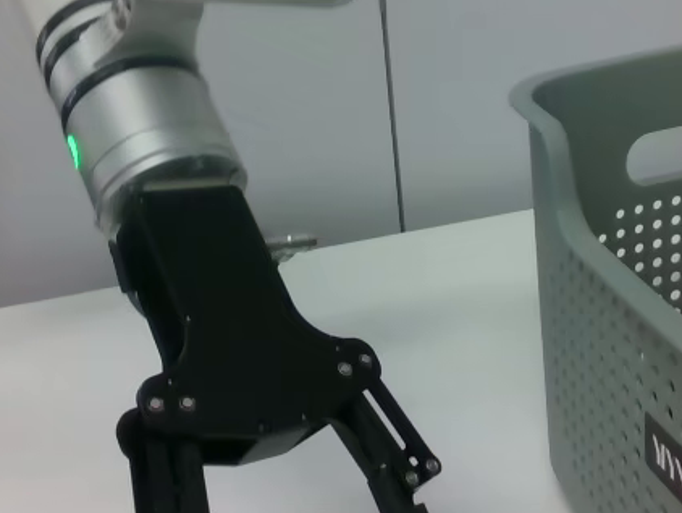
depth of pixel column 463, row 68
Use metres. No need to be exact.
0.77 m

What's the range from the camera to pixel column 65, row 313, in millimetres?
697 mm

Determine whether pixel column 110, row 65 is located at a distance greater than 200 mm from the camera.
yes

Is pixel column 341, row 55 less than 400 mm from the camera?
no

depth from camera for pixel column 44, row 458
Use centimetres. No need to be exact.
54 cm

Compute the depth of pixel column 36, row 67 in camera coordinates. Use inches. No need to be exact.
28 in

